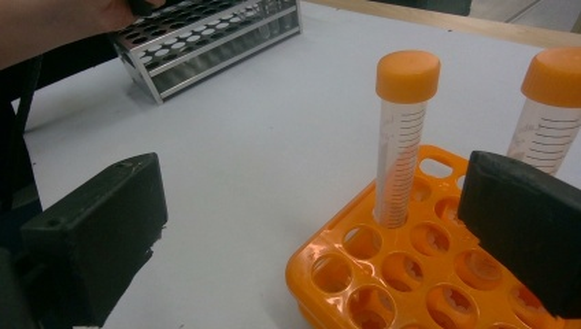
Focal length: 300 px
1. For my depth test, please say which of the spot at pixel (324, 95) and the spot at pixel (458, 274) is the farther object.
spot at pixel (324, 95)
2. Looking at this photo, is the spot at pixel (321, 137) or the spot at pixel (520, 21) farther from where the picture was taken?
spot at pixel (520, 21)
3. Taking depth into account, what's the distance between the spot at pixel (455, 273) and the spot at pixel (324, 95) in m?
0.240
4. Which object lies further away from the lens, the spot at pixel (332, 98) or the spot at pixel (455, 273)?
spot at pixel (332, 98)
5. Camera distance of the spot at pixel (373, 269) in m?
0.136
